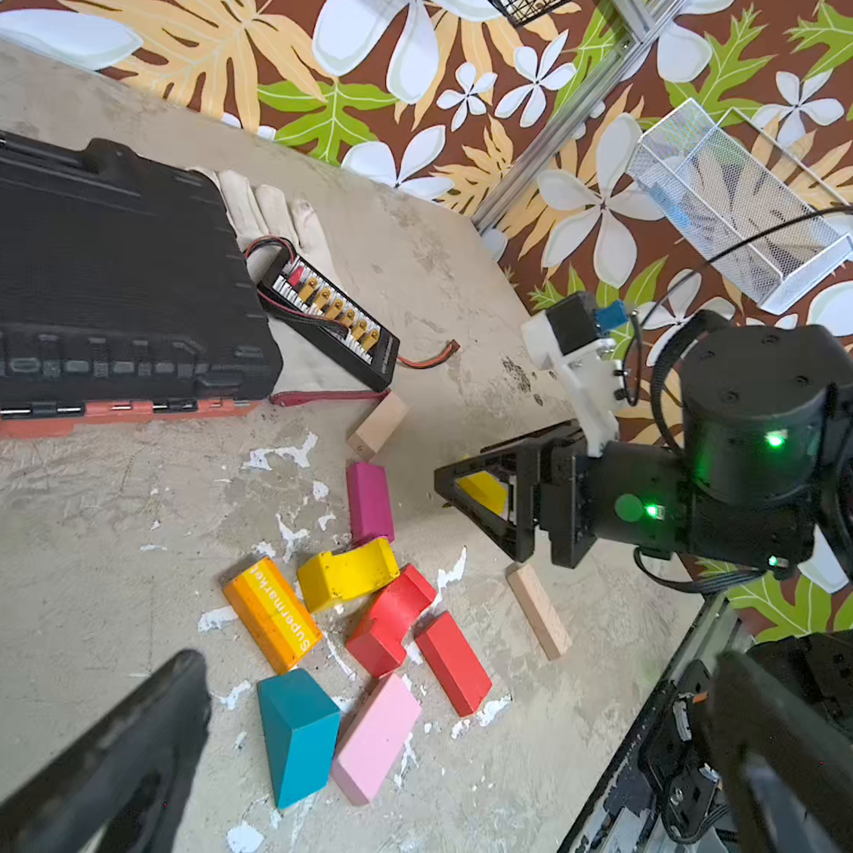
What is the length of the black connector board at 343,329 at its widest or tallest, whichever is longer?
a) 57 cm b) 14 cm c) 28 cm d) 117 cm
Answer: b)
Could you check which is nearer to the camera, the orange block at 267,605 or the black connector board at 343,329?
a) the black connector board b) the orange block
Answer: b)
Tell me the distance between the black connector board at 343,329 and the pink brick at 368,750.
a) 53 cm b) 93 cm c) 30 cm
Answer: c)
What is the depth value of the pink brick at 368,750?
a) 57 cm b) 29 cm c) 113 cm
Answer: b)
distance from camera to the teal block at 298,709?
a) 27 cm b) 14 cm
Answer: a)
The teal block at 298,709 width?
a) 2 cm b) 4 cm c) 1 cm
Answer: b)
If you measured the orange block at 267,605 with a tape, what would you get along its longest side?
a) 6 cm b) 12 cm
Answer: a)
